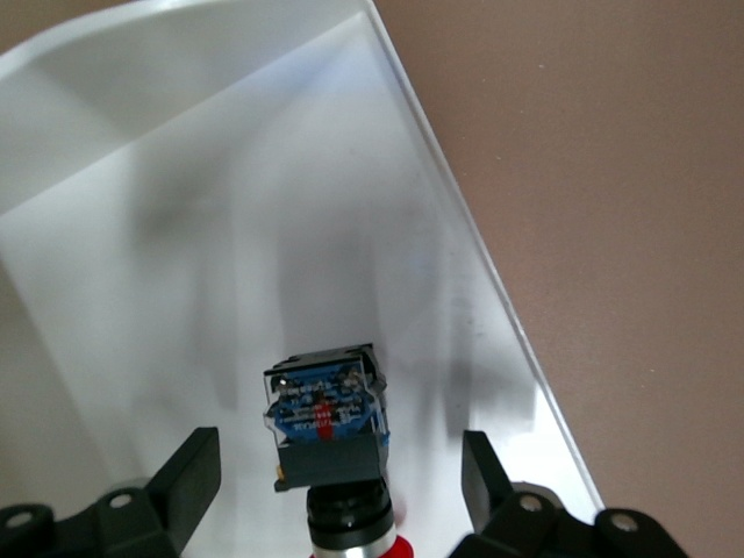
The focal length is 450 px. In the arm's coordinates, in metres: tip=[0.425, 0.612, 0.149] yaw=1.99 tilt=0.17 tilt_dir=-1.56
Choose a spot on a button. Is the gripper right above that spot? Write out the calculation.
Button: pixel (331, 436)
Where the gripper would land: (345, 444)
Offset right in the image ≈ 0.001 m
Offset up in the image ≈ 0.012 m
Image right, in the arm's axes = (cos(yaw), sin(yaw)) = (cos(1.99), sin(1.99)) = (-0.407, 0.913)
Image up, in the arm's axes = (-sin(yaw), cos(yaw)) = (-0.913, -0.407)
Move = offset right × image right + offset up × image up = 0.001 × (-0.407, 0.913) + 0.012 × (-0.913, -0.407) = (-0.011, -0.004) m
Goal = tip + move = (0.425, 0.612) + (-0.011, -0.004) = (0.414, 0.608) m
Distance to move = √((-0.011)² + (-0.004)²) = 0.012 m
Lined up (within 0.02 m)? 0.012 < 0.02, so yes
